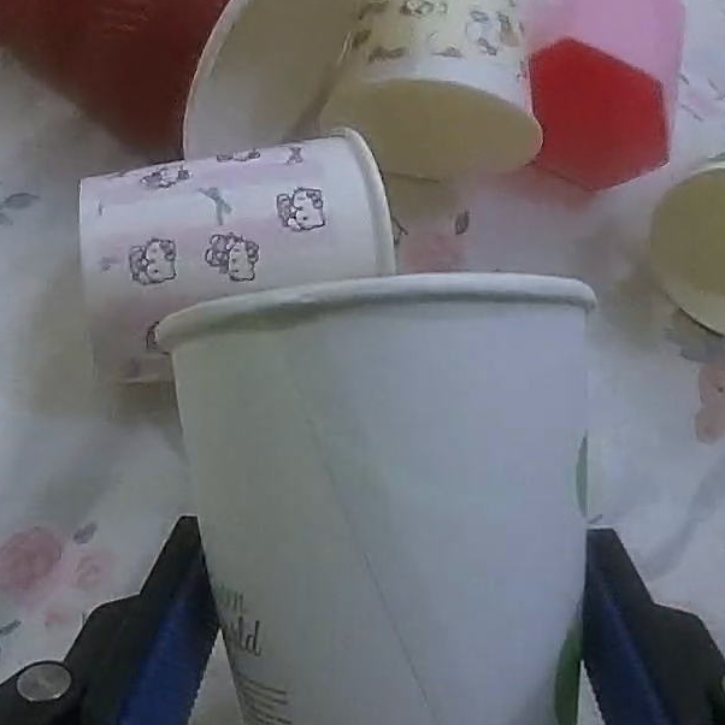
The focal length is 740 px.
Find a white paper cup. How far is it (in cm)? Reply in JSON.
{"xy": [387, 441], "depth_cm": 8.4}
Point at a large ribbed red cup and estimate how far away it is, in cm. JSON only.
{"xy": [193, 17], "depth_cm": 16.9}
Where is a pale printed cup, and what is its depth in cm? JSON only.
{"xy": [434, 82], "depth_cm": 20.1}
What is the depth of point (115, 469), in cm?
19.2
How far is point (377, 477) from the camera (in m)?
0.08
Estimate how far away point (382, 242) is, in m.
0.17
